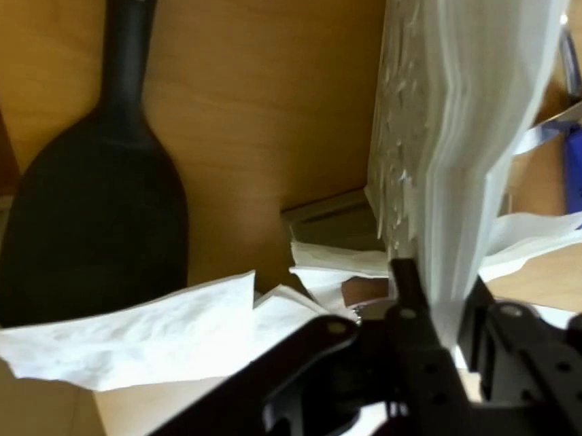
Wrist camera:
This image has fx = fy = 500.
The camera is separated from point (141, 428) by 46.0 cm.
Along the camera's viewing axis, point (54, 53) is 24.7 cm out.
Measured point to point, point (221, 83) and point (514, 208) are 24.0 cm apart.
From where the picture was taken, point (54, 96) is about 26.1 cm away.
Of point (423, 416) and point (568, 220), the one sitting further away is point (568, 220).
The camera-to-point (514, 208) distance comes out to 37.1 cm.
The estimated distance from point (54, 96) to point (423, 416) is 24.5 cm.
